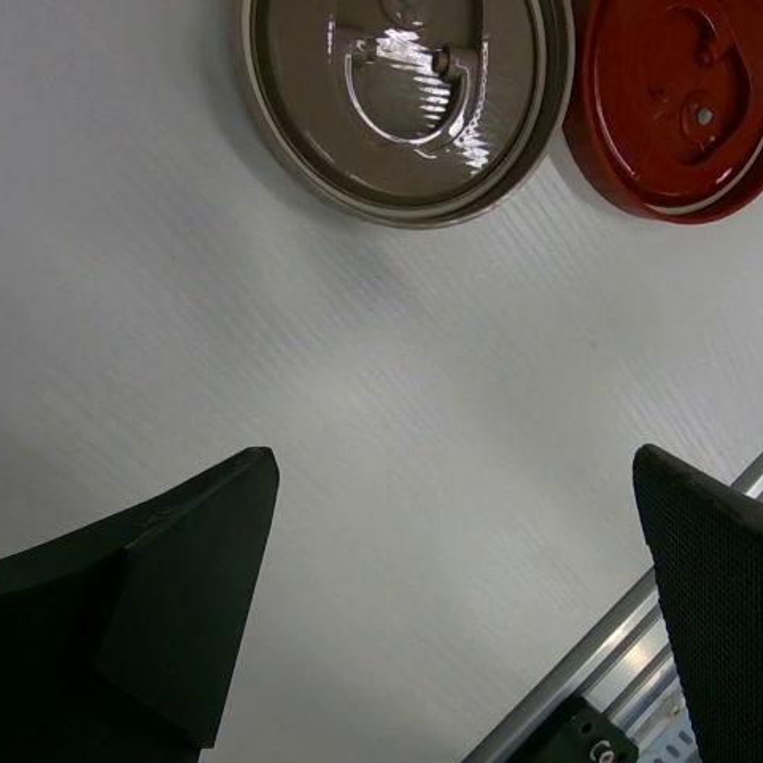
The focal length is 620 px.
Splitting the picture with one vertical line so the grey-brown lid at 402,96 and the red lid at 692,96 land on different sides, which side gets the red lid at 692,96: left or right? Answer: Right
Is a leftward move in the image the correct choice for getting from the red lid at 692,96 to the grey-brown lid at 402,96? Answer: Yes
